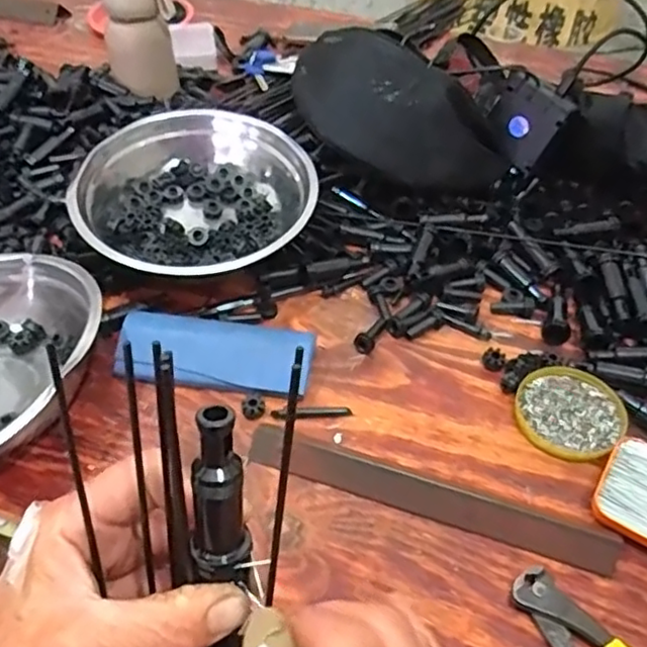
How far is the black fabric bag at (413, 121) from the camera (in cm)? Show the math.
Edge pixels: (303, 49), (492, 187)
Real span: about 23.4 cm
Span in pixels = sqrt((492 - 303)^2 + (187 - 49)^2) = 234 px
Focal length: about 660 px
Distance = focal length * real span / span in pixels = 660 * 23.4 / 234 = 66.0 cm
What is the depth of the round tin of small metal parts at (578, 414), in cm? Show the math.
Edge pixels: (513, 414), (627, 414)
Real span: about 9.1 cm
Span in pixels = 627 - 513 = 114 px
Distance = focal length * real span / span in pixels = 660 * 9.1 / 114 = 52.7 cm
